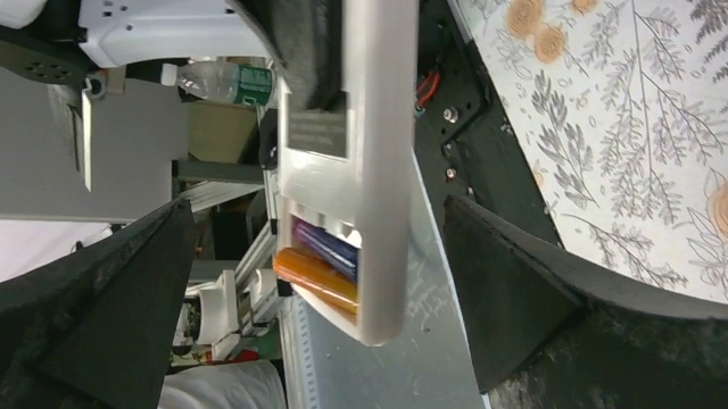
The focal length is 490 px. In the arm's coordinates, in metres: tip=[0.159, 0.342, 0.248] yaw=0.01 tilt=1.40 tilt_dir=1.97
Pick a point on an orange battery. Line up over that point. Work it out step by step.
Orange battery: at (302, 267)
Going straight down, the gripper lands at: (319, 202)
Error right in the picture ≈ -0.009 m
Error up in the picture ≈ -0.020 m
Picture right, in the arm's axes = (cos(yaw), sin(yaw)) = (cos(0.01), sin(0.01)) = (1.000, 0.010)
Picture up, in the arm's axes = (-sin(yaw), cos(yaw)) = (-0.010, 1.000)
Move = error right · picture right + error up · picture up = -0.009 · (1.000, 0.010) + (-0.020) · (-0.010, 1.000) = (-0.009, -0.020) m
New position = tip + move = (0.159, 0.342) + (-0.009, -0.020) = (0.150, 0.322) m
Distance to move = √((-0.009)² + (-0.020)²) = 0.022 m
Already lined up (within 0.02 m)? 0.022 ≥ 0.02, so no
